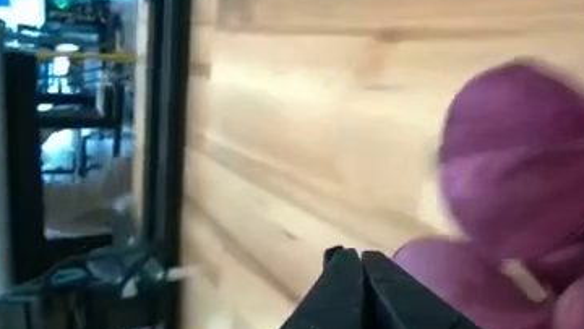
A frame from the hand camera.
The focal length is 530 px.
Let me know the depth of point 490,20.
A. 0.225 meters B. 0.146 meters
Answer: A
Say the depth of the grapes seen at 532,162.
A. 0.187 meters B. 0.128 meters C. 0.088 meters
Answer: B
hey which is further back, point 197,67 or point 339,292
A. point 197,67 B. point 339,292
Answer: A
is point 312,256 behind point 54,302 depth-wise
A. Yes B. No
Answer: B
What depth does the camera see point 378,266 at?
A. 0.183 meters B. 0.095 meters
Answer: B
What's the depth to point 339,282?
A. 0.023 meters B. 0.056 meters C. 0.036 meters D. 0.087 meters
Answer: D
